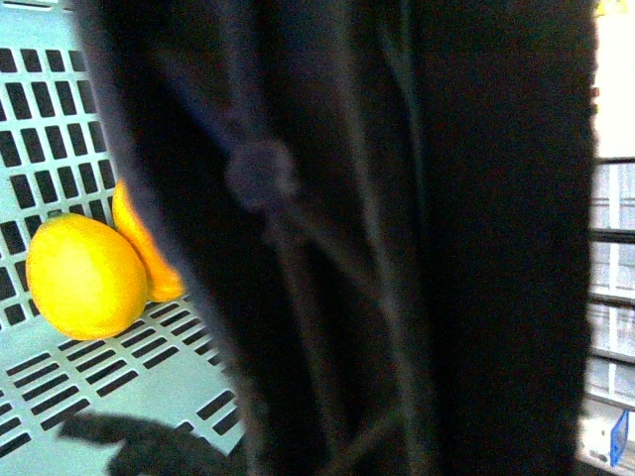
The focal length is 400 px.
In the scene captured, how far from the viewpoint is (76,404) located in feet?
0.727

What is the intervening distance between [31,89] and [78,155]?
0.046 m

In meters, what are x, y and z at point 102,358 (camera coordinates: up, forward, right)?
(-0.074, 0.253, -0.138)

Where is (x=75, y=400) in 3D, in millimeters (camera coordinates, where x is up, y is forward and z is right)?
(-89, 224, -137)

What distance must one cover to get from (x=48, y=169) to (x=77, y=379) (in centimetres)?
13.7

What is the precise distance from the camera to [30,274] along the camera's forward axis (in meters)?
0.249

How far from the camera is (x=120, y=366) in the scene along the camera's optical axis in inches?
9.77

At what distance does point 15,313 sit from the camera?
0.251 m

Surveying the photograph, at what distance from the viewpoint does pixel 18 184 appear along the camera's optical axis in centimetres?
24.8

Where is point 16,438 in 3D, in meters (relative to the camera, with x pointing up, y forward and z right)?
(-0.099, 0.200, -0.153)

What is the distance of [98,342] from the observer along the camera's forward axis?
26.2cm

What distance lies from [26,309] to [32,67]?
15.3cm

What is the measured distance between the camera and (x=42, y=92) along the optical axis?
9.85 inches

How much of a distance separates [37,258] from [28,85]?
0.108m

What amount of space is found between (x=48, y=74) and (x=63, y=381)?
193 millimetres

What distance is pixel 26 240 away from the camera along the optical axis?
253mm

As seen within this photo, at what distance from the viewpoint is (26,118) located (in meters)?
0.246

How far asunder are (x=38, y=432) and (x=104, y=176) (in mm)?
168
